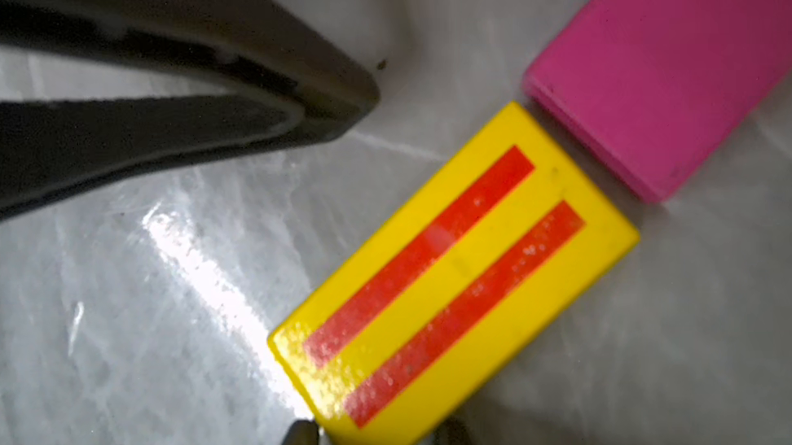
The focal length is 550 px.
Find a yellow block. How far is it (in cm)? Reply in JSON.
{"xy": [509, 231], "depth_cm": 8.7}
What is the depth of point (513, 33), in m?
0.105
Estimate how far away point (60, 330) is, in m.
0.120
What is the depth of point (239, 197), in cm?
11.4
